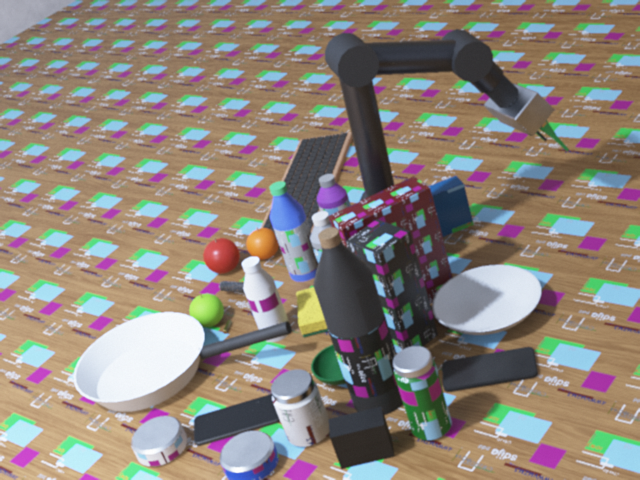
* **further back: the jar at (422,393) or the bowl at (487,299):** the bowl
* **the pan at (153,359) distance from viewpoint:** 1.9 metres
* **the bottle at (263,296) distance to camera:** 1.8 metres
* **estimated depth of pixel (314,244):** 1.9 metres
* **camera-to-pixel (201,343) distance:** 1.8 metres
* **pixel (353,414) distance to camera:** 1.5 metres
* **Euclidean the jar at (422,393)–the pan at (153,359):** 0.6 metres
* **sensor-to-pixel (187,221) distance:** 2.3 metres
